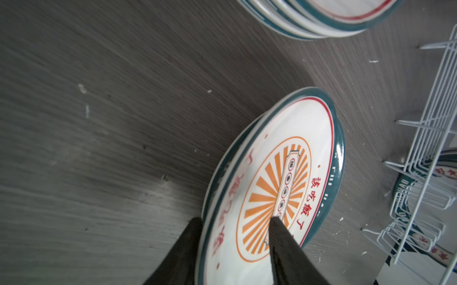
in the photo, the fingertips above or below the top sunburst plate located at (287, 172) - Below.
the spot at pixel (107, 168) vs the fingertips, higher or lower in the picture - Higher.
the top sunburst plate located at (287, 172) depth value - 15 centimeters.
